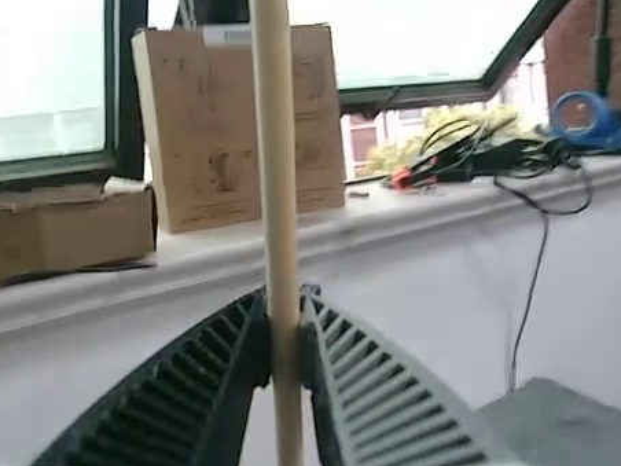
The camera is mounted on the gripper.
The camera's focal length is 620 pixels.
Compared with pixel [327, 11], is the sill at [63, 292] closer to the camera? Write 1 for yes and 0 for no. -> 1
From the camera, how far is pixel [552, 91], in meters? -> Its depth is about 1.55 meters.
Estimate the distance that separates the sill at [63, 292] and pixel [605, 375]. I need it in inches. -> approx 31 inches
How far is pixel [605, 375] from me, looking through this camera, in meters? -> It's 0.92 meters away.
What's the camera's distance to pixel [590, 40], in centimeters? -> 146 centimeters or so.
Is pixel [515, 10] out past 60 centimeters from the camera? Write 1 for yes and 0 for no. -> 1
